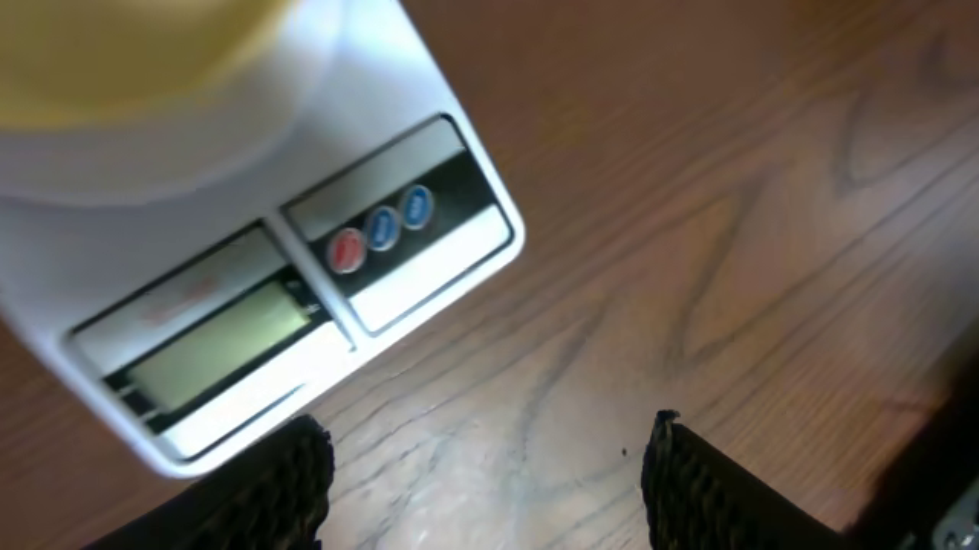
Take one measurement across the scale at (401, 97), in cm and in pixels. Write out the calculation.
Physical size ≈ 15.2 cm
Edges: (30, 347), (454, 97)
Apparent size = √((454 - 30)² + (347 - 97)²) = 492 px
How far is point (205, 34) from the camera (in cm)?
13.3
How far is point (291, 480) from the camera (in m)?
0.085
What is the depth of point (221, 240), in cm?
15.7
